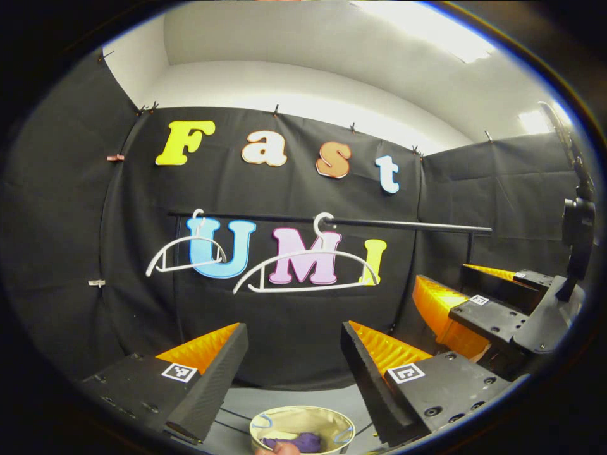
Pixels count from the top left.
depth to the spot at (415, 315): 103 cm.
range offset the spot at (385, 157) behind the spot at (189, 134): 25 cm.
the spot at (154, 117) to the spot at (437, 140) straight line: 236 cm.
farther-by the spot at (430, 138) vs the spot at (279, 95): 28 cm.
